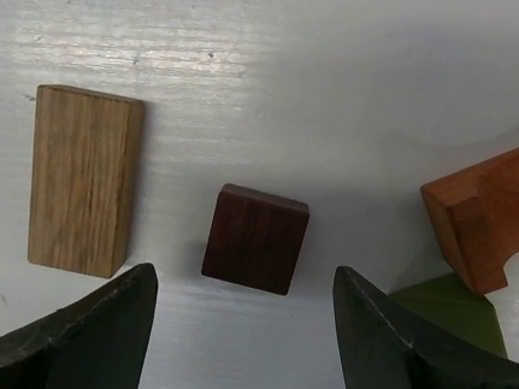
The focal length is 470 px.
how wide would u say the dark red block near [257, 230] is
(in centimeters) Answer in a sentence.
The real-world width of the dark red block near [257, 230] is close to 2.9 cm.

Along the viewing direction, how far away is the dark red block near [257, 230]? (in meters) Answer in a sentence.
Relative to the camera, the dark red block near [257, 230] sits at a depth of 0.151 m.

